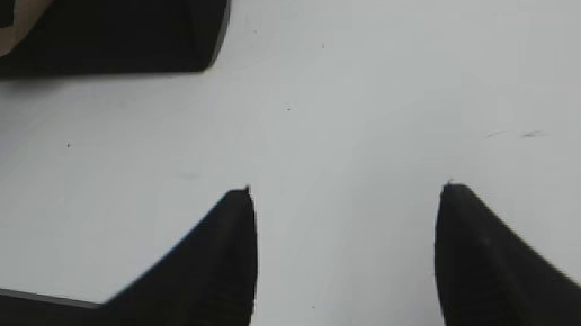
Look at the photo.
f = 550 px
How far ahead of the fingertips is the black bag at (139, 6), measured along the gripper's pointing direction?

Around 26.9 centimeters forward.

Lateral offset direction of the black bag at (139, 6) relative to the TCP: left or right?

Left, that's it.

